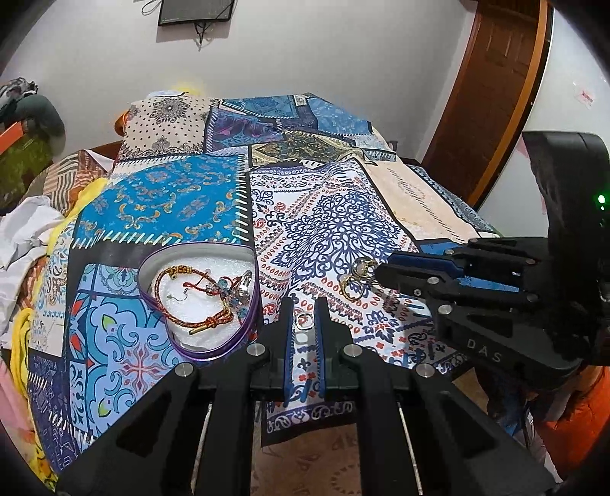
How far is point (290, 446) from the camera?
0.090 m

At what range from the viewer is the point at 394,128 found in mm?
1737

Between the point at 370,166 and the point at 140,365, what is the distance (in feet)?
1.365

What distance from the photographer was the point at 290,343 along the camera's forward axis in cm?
8.5

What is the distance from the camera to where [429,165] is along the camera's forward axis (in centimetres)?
193.1

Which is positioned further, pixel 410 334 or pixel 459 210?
pixel 459 210

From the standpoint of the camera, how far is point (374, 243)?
205 millimetres

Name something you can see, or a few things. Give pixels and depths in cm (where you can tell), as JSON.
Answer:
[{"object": "patchwork bedspread", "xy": [332, 214], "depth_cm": 23.2}, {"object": "braided red-and-gold cord bracelet", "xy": [168, 301]}, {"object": "small silver square-framed ring", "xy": [304, 319]}]

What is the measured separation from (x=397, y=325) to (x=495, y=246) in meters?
0.094

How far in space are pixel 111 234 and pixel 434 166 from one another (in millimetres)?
2317

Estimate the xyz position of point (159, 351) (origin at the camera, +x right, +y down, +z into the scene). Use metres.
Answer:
(-0.108, 0.078, 0.136)

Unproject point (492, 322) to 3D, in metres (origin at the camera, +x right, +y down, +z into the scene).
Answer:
(0.086, 0.035, 0.078)

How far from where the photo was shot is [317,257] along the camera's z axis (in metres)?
0.190

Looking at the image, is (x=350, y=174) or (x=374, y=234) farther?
(x=350, y=174)

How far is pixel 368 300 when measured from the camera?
0.537ft

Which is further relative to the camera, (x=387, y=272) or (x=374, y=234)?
(x=374, y=234)

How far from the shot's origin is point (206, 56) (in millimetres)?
892

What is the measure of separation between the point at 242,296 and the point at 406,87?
201.3 cm
